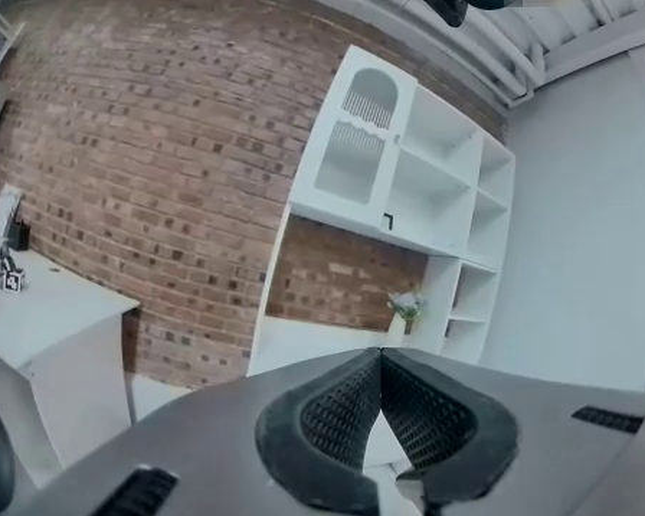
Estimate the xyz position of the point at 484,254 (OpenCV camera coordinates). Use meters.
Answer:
(0.805, -0.006, 0.893)

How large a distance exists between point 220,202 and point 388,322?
37.00 inches

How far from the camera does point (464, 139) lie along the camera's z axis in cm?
82.3

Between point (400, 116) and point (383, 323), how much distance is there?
937 millimetres

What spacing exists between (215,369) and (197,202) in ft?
2.34

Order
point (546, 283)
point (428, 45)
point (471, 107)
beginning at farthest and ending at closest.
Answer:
point (471, 107), point (428, 45), point (546, 283)

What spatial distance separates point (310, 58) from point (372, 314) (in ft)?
4.36

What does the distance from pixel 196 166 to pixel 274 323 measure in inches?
27.95

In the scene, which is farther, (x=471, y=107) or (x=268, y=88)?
(x=471, y=107)

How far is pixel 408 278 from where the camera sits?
1.04m

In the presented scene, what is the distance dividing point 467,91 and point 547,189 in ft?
2.91

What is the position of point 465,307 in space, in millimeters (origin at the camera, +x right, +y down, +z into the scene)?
(733, 279, 964)

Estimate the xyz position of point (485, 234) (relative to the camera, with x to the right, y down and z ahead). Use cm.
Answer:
(83.0, -11.4, 90.3)

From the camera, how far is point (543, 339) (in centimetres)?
73.8

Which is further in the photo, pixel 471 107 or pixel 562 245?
pixel 471 107

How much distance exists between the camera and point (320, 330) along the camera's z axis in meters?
0.90

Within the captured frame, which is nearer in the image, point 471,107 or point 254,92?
point 254,92

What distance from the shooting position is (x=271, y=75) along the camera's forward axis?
2.773 ft

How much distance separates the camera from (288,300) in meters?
0.95

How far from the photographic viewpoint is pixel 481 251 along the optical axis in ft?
2.99

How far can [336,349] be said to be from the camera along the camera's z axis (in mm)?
892

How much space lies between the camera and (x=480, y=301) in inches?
34.51

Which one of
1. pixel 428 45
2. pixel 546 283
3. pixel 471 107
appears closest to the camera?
pixel 546 283
